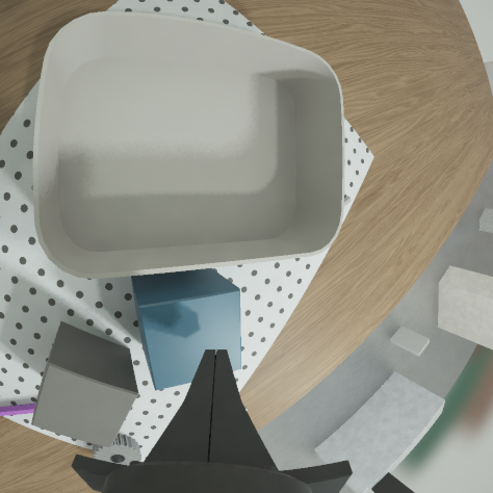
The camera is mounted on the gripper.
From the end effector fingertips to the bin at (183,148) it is 13.0 centimetres.
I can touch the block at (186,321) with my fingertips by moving 1.6 centimetres to the left, 1.3 centimetres up and 1.2 centimetres forward.
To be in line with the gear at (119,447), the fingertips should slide 8.9 centimetres to the left.
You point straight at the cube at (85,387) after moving 7.2 centimetres to the left and 1.8 centimetres down.
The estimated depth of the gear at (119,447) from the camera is 17.8 centimetres.
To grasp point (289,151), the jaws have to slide right.
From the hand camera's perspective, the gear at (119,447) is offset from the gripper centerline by 12.7 centimetres down.
